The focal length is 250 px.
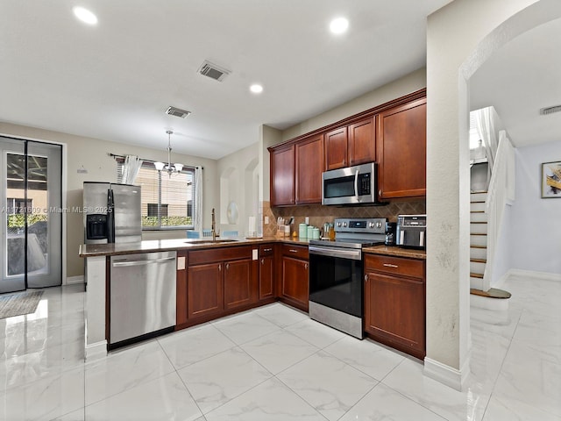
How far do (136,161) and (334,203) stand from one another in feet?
14.0

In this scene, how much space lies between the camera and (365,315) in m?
2.45

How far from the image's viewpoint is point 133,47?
2252 millimetres

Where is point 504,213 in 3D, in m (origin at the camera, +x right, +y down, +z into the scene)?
(3.86, 0.05, 4.36)

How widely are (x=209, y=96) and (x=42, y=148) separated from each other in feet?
11.3

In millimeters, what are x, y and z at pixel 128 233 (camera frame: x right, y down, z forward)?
(-2688, 411, 4469)

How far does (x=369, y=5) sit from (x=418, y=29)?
528 mm

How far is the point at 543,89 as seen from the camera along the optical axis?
9.67ft

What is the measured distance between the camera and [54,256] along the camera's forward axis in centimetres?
440

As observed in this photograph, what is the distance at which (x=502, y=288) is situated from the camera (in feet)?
13.8

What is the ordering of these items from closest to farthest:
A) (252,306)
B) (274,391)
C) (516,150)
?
(274,391), (252,306), (516,150)

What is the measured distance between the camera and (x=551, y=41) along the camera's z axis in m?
2.15

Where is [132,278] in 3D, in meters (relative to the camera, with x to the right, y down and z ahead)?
(-1.38, 0.63, 2.36)

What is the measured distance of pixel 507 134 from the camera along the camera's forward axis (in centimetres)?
448

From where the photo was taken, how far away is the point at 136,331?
238cm

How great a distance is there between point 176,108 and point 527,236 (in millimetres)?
6909

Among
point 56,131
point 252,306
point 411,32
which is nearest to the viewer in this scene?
point 411,32

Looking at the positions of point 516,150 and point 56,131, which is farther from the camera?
point 516,150

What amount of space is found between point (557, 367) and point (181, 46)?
4101mm

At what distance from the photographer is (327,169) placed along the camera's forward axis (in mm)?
3270

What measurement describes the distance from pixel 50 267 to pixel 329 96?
5316 mm

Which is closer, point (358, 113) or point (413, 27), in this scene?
point (413, 27)

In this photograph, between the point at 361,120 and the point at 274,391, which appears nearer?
the point at 274,391
